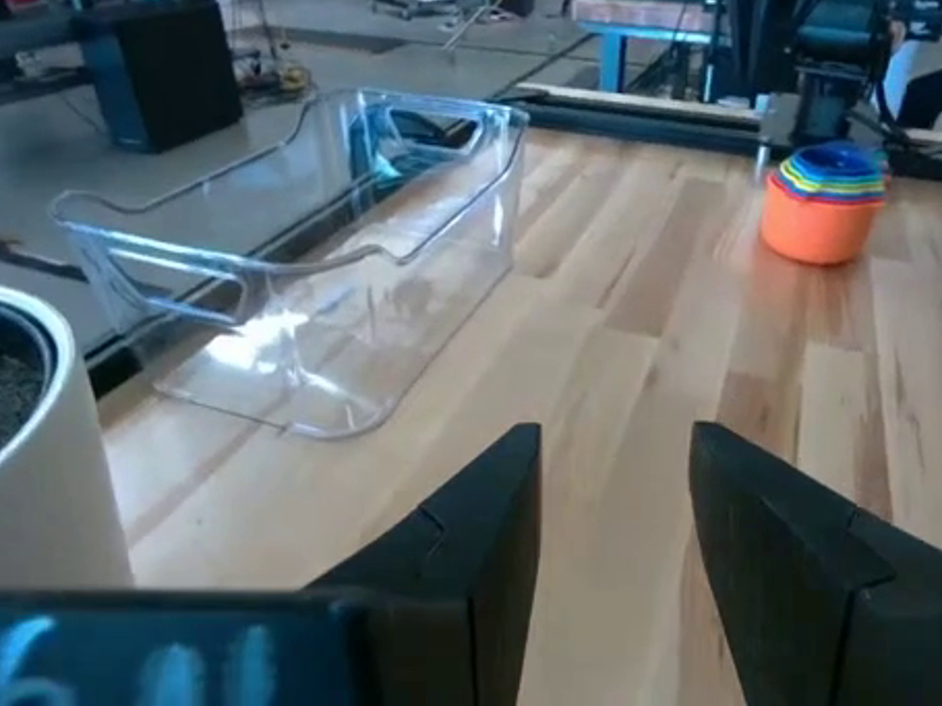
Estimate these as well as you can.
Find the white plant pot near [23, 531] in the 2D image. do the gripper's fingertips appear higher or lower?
higher
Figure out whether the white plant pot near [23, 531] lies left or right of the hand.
left
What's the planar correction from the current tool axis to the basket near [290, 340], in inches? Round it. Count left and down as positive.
6, 2
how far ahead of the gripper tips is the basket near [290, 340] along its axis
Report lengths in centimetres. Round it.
21
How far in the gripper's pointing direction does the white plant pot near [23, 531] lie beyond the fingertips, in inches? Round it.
1
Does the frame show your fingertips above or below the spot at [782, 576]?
above
